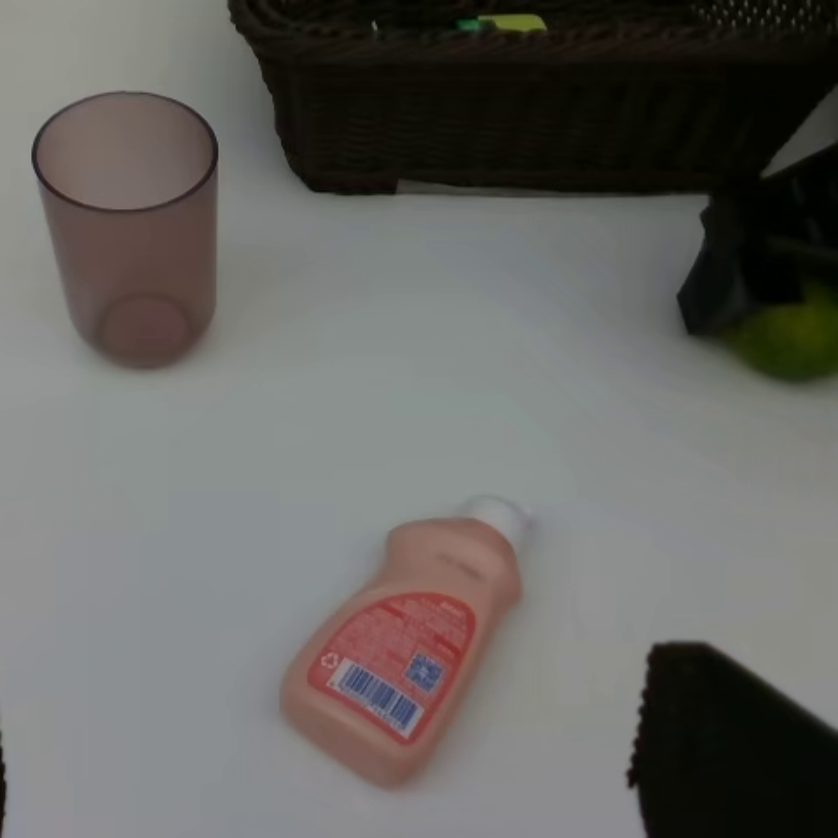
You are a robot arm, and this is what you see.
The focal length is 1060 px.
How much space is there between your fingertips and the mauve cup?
around 35.0 centimeters

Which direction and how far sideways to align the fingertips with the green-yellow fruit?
right by 21.0 centimeters

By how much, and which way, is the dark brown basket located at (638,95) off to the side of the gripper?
right by 15.4 centimeters

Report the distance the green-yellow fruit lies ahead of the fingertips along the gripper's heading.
around 32.5 centimeters

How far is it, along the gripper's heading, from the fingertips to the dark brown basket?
around 38.9 centimeters

